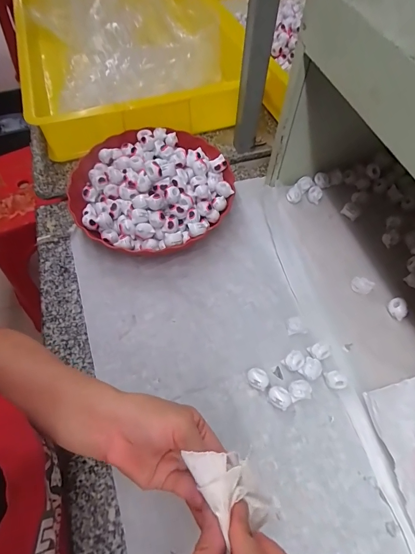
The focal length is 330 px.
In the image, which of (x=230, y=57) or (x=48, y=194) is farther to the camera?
(x=230, y=57)

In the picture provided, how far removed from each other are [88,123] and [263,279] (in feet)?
1.24

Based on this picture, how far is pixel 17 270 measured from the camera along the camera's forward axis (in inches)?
39.21

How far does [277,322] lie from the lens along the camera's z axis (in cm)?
44.7

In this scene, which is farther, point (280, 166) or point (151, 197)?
point (280, 166)

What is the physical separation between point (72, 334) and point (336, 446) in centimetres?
34.2

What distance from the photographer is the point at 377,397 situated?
1.228 ft

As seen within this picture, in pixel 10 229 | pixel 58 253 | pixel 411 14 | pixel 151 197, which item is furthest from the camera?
pixel 10 229

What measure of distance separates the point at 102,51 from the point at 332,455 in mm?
838

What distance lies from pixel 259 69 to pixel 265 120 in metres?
0.18

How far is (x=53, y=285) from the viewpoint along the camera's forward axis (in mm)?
469

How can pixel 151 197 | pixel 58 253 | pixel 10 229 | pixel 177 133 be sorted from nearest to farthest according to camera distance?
1. pixel 151 197
2. pixel 58 253
3. pixel 177 133
4. pixel 10 229

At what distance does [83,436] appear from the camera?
0.876 feet

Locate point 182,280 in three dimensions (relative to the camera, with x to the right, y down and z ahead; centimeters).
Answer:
(-3.6, 0.5, 47.6)

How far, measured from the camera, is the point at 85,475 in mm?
357

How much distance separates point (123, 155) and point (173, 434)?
17.21 inches

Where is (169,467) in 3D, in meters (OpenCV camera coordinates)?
(-0.031, 0.155, 0.276)

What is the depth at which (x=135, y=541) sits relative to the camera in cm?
33.2

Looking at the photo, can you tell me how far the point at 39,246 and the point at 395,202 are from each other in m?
0.56

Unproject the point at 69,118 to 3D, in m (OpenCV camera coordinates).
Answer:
(-0.220, -0.253, 0.513)

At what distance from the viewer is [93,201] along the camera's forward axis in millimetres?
498

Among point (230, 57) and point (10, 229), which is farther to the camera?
point (10, 229)

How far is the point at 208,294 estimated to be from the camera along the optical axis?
1.527 feet
